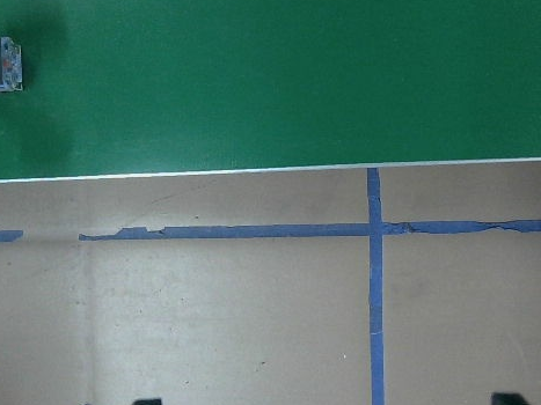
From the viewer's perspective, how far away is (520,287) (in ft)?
1.367

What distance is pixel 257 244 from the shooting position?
0.444 m

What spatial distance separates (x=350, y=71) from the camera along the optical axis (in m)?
0.361

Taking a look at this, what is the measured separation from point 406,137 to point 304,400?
234 millimetres

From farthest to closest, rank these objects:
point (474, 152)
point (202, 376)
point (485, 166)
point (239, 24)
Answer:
point (202, 376) > point (485, 166) > point (239, 24) > point (474, 152)

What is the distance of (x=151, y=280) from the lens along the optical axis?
45.7cm

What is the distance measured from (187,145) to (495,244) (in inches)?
9.80

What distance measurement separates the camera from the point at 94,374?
0.466 metres

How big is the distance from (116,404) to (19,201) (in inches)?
7.65

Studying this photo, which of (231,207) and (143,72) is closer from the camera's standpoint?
(143,72)

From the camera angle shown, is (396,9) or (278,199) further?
(278,199)

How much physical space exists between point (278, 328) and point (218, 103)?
191 mm

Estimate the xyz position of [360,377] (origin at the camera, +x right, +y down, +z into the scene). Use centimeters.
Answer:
(7.4, 14.3, 43.5)

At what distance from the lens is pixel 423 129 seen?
1.159ft

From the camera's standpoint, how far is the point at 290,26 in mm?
366

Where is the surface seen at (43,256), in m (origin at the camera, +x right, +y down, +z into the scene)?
(-0.196, 0.047, 0.470)

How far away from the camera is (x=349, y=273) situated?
0.435m

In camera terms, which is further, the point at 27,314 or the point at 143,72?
the point at 27,314

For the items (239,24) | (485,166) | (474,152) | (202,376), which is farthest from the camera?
(202,376)

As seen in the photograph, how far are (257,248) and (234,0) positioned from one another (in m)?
0.191

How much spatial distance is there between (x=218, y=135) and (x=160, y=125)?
4.2cm

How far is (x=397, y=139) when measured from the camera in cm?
35.5

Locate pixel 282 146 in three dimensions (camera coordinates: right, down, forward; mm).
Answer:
(8, -38, 365)
